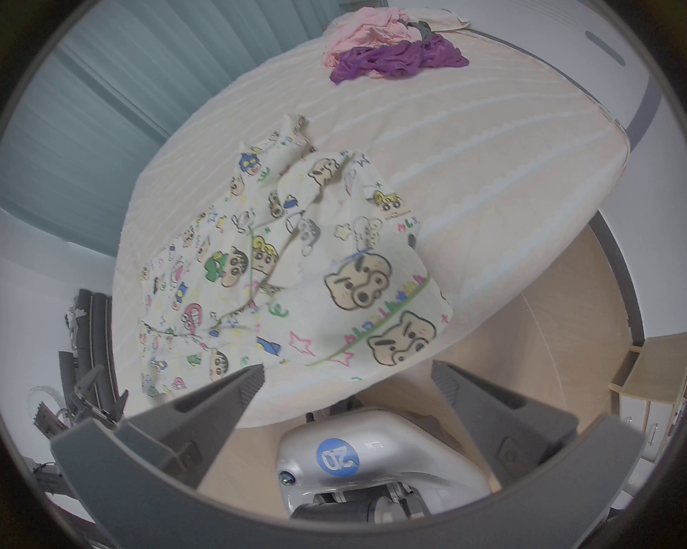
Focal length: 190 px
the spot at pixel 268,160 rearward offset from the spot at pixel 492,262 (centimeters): 5
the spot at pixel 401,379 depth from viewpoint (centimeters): 52
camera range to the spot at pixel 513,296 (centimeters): 17
